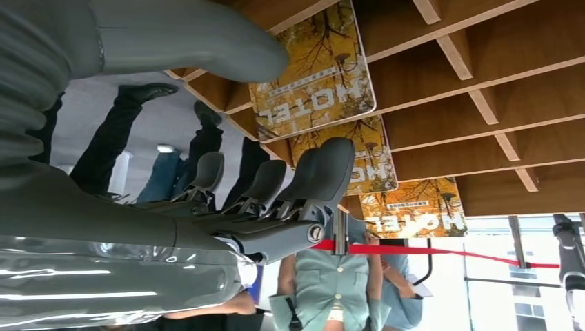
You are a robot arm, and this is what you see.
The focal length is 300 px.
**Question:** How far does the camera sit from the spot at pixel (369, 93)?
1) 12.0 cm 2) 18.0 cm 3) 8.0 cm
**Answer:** 1

